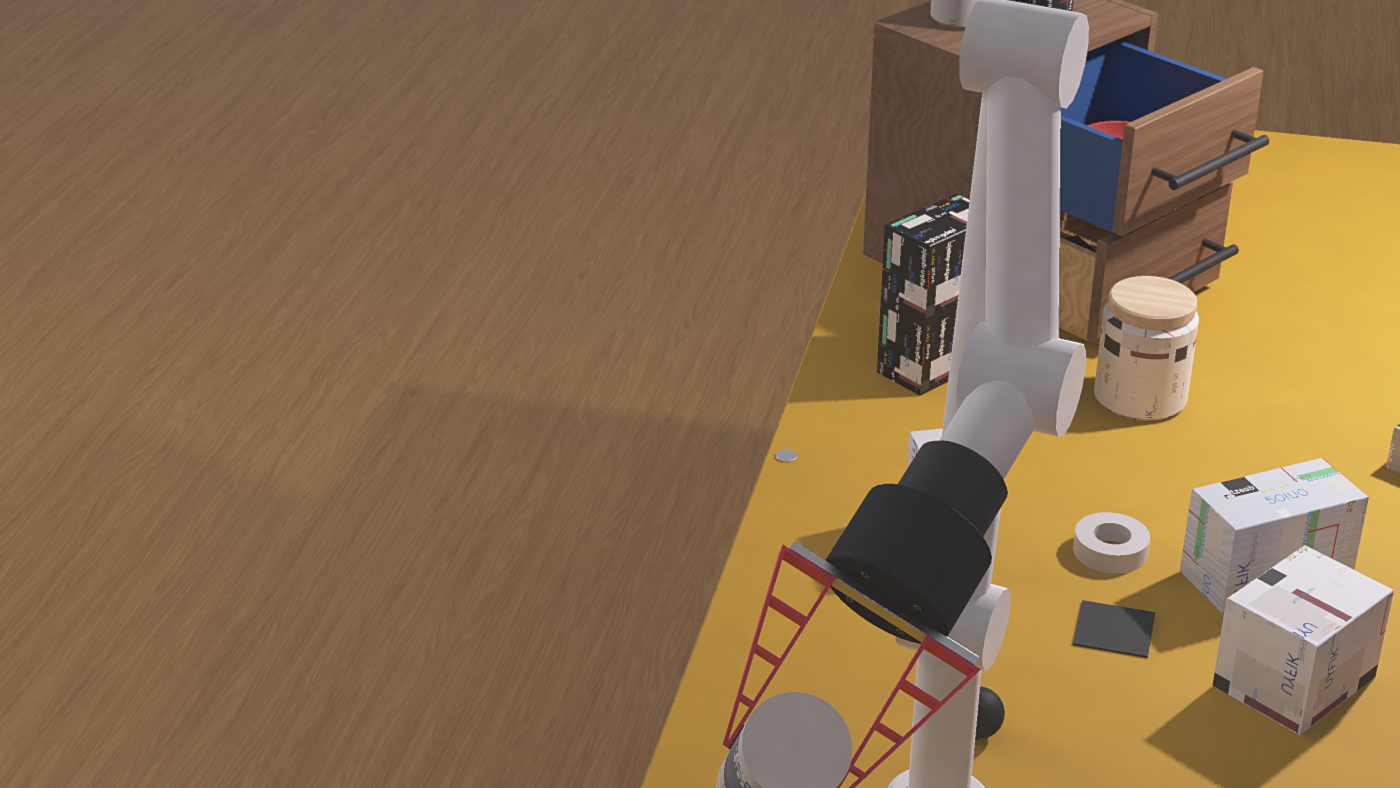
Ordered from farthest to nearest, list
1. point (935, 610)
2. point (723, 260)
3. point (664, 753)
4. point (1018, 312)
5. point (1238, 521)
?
point (723, 260) → point (1238, 521) → point (664, 753) → point (1018, 312) → point (935, 610)

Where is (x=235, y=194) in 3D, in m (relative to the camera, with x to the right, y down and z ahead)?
(-0.930, -0.399, 4.357)

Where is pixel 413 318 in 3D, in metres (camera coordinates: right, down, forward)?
(-0.518, -0.136, 3.933)

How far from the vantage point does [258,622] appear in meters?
3.170

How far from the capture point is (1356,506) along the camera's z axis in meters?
1.778

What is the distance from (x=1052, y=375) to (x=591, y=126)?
345.5 centimetres

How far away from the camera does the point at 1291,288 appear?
88.73 inches

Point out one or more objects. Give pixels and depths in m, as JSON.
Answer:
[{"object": "box", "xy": [1269, 525], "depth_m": 1.750}]

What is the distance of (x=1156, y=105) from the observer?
2.213 metres

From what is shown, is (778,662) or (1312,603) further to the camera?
(1312,603)

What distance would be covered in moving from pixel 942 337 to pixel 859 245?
0.988 feet

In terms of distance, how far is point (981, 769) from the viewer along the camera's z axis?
5.312 ft

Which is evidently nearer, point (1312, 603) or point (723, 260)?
point (1312, 603)

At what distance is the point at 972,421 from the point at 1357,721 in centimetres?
58.6

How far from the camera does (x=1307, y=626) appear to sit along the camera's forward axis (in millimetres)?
1628

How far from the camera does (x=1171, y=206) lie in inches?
82.44

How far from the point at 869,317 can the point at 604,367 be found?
1627 millimetres

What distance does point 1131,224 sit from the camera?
205.7 cm
